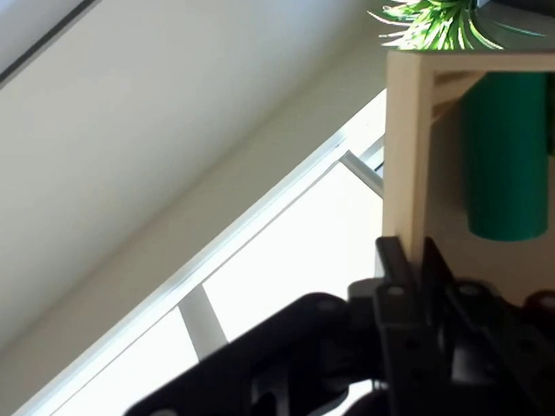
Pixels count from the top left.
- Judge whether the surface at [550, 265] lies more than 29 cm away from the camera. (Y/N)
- N.
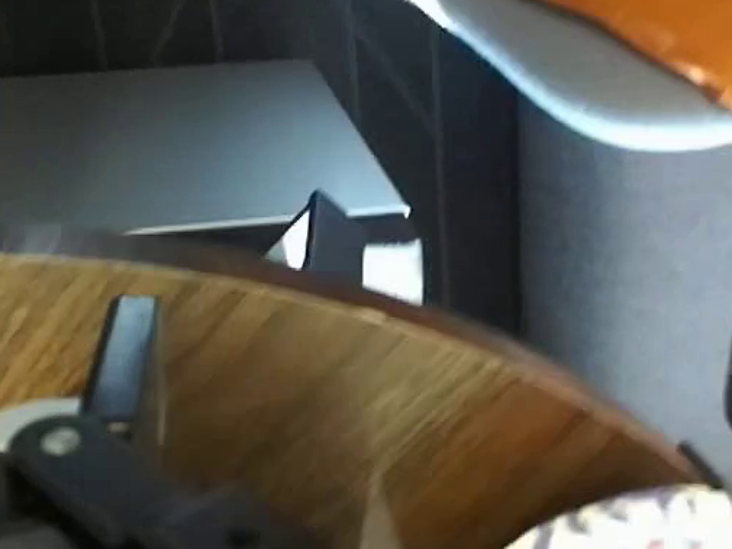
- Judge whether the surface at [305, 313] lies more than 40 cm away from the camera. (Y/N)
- N.
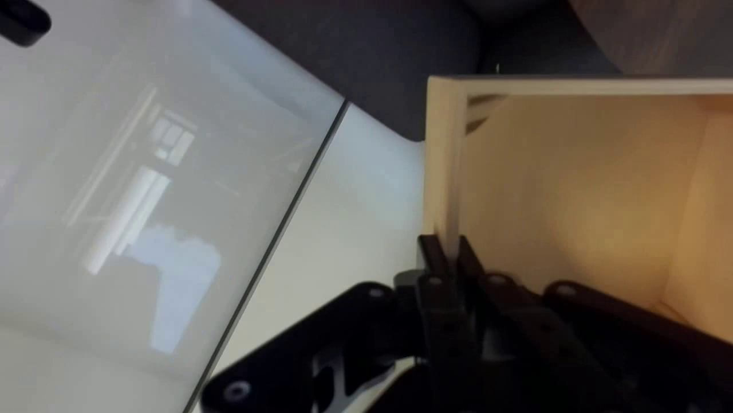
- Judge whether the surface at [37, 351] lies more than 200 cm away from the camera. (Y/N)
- N.
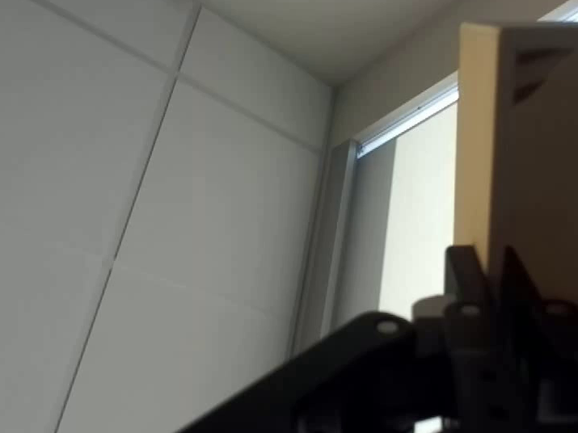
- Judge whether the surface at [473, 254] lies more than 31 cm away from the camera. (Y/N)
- N.
